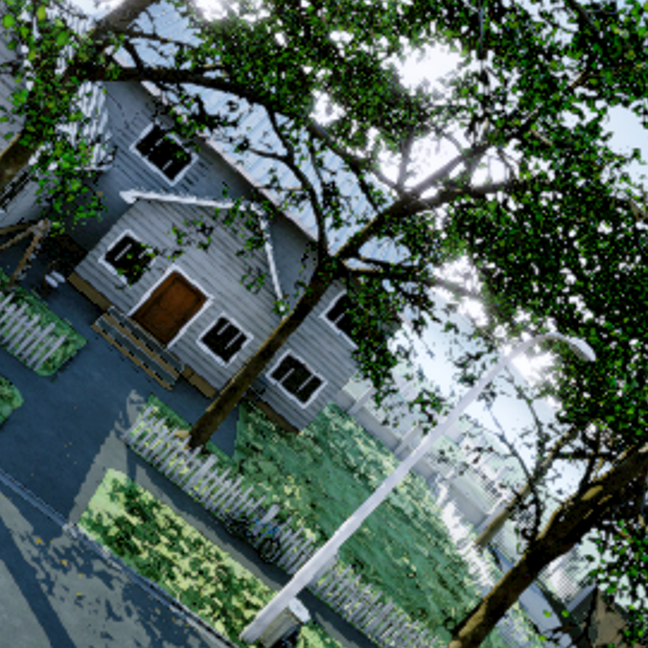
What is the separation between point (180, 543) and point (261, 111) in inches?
715

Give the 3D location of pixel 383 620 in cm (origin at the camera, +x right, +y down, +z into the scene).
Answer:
(171, 810, 2169)

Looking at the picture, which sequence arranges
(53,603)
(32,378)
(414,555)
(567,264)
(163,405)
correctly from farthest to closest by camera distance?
1. (414,555)
2. (163,405)
3. (32,378)
4. (567,264)
5. (53,603)

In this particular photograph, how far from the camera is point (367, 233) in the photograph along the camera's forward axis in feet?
65.0

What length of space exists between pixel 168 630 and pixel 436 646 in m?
10.8

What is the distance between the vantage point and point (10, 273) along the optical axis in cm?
2166

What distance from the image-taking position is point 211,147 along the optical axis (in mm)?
26371

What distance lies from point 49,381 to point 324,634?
874 cm

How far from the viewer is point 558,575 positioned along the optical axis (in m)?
47.2

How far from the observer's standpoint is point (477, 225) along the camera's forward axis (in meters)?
14.6

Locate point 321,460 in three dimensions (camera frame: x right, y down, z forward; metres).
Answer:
(-0.02, 5.06, 29.50)

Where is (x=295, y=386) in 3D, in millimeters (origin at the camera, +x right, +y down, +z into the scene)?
(-1013, 2224, 28995)

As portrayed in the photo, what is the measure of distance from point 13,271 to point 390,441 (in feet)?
81.3

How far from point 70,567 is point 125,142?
1702 centimetres

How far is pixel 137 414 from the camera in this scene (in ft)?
67.0

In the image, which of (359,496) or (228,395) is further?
(359,496)

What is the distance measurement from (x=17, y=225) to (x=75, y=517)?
12.7 metres

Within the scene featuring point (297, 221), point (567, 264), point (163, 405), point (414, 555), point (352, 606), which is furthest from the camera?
point (414, 555)

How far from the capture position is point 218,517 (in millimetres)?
19320

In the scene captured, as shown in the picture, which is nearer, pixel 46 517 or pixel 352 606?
pixel 46 517

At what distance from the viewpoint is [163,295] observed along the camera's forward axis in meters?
25.0

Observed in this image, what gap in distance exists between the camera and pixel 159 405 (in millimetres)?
22049

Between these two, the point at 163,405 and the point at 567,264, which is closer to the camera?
the point at 567,264
